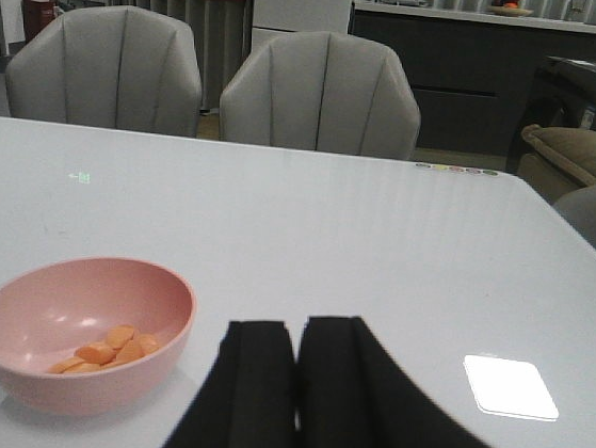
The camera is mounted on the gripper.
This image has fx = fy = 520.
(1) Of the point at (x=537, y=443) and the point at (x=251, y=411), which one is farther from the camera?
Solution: The point at (x=537, y=443).
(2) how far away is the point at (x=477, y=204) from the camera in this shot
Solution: 0.736 metres.
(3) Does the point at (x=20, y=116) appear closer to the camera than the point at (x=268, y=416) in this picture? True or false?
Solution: False.
